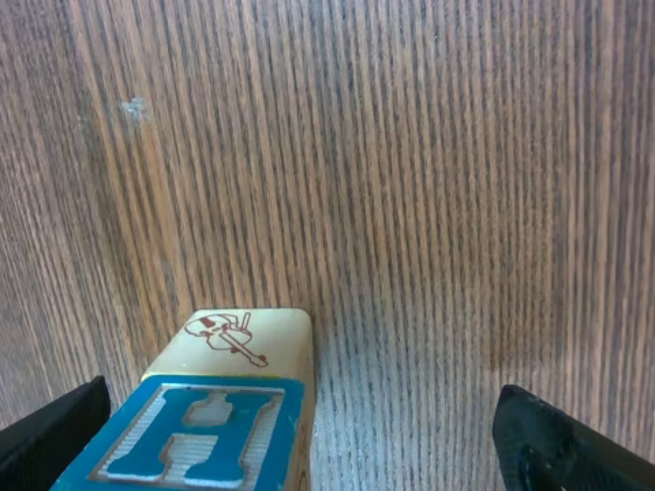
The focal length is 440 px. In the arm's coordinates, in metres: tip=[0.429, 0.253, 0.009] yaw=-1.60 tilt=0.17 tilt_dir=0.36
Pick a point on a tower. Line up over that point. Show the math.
Tower: pixel (216, 408)
Spot straight below the gripper: (306, 358)
Offset right in the picture ~ -0.011 m
Offset up in the picture ~ 0.015 m (as if seen from straight overhead; perspective puts the point's pixel below the landing spot)
Picture right, in the arm's axes = (cos(yaw), sin(yaw)) = (cos(-1.60), sin(-1.60)) = (-0.029, -1.000)
Picture up, in the arm's axes = (-sin(yaw), cos(yaw)) = (1.000, -0.029)
Move = offset right * picture right + offset up * picture up = -0.011 * (-0.029, -1.000) + 0.015 * (1.000, -0.029) = (0.015, 0.011) m
New position = tip + move = (0.429, 0.253) + (0.015, 0.011) = (0.444, 0.264) m
Length of the move = sqrt(0.015**2 + 0.011**2) = 0.019 m
Lined up already (within 0.02 m)? 0.019 < 0.02, so yes
